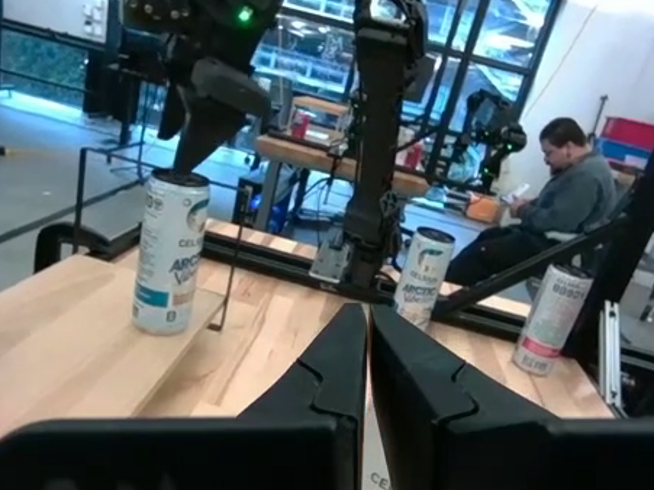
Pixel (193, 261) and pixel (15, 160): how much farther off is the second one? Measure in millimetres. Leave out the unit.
3127

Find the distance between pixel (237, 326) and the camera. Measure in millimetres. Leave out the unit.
598

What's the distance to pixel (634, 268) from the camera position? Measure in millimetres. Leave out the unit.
695

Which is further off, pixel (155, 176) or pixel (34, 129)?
pixel (34, 129)

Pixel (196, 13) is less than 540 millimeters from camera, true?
Yes

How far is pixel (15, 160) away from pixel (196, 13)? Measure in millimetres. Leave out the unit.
3993

